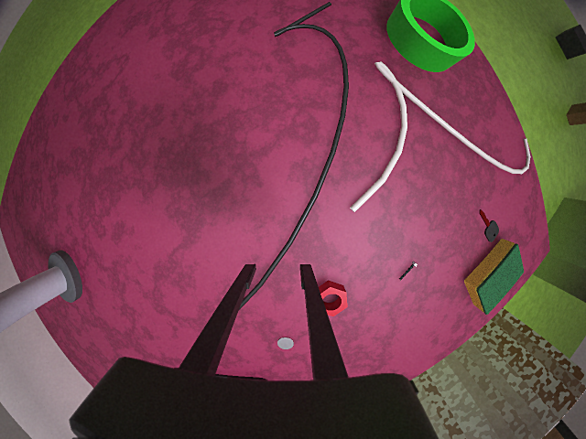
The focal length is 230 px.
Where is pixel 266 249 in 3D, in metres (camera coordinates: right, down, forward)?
(-0.027, 0.031, 0.234)

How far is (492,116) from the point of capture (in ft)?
0.656

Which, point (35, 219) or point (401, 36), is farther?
point (35, 219)

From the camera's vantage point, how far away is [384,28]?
188mm

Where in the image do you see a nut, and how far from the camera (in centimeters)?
[337,303], 23.6 centimeters

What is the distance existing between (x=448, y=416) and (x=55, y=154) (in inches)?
39.63

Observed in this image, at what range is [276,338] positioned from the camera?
0.254 metres

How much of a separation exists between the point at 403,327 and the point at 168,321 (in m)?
0.309

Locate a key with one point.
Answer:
(490, 228)

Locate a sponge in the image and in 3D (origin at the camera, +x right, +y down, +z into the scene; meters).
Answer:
(494, 275), at (0.249, 0.069, 0.201)

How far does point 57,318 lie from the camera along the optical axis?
27.6 cm

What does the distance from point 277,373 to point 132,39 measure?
504 millimetres

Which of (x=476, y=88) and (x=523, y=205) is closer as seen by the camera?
(x=476, y=88)

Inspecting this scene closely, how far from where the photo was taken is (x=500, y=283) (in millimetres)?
203

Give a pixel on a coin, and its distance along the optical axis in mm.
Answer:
[285, 343], 253 mm

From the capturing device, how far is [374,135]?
0.212 meters

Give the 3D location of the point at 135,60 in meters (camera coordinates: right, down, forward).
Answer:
(-0.204, -0.205, 0.197)

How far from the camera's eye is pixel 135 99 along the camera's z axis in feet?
0.678

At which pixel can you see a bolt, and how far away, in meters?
[406, 272], 0.232 meters

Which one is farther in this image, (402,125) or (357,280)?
(357,280)

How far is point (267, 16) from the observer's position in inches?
7.43

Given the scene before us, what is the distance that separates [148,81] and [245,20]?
0.443ft
